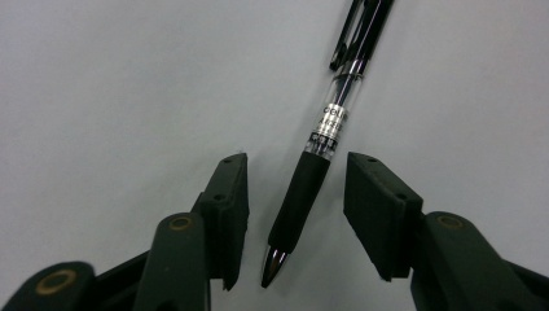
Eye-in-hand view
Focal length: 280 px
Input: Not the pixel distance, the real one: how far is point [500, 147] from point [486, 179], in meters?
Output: 0.015
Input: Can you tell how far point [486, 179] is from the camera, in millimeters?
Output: 118
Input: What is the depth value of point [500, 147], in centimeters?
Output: 11.9
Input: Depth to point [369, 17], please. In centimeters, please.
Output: 11.3
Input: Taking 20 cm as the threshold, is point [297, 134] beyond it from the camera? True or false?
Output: False.
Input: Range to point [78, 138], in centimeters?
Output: 11.5
